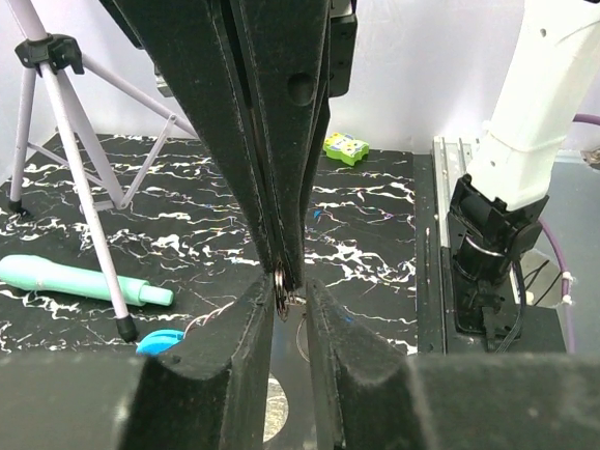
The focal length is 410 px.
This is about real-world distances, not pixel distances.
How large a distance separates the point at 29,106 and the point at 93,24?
0.852 feet

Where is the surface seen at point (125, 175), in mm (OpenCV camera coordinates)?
(-304, -86, 705)

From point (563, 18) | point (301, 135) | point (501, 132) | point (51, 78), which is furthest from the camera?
point (51, 78)

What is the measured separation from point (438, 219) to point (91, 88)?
0.684 meters

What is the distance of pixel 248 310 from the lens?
0.342 ft

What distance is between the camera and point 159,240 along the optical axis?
1.927 ft

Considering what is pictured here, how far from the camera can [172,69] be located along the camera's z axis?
0.105m

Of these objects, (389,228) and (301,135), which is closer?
(301,135)

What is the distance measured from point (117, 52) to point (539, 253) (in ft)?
2.430

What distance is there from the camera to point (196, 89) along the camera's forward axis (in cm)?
10.9

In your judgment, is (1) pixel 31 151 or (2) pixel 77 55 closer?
(2) pixel 77 55

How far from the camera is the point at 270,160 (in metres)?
0.124

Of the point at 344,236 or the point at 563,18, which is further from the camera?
the point at 344,236

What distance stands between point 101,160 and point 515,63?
0.489 metres

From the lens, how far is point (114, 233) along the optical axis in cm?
60.0

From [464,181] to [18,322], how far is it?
21.99 inches

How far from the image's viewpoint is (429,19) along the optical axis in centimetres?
59.0

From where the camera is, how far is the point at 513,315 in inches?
18.48

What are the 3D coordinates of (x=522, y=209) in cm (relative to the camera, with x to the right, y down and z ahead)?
(22.0, -1.5, 40.1)

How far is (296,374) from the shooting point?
43.5 cm

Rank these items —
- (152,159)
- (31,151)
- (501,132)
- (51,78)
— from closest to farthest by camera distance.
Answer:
(501,132) → (51,78) → (152,159) → (31,151)

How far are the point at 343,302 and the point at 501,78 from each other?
437 millimetres

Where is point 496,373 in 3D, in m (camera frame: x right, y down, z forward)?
(0.016, 0.012, 0.033)
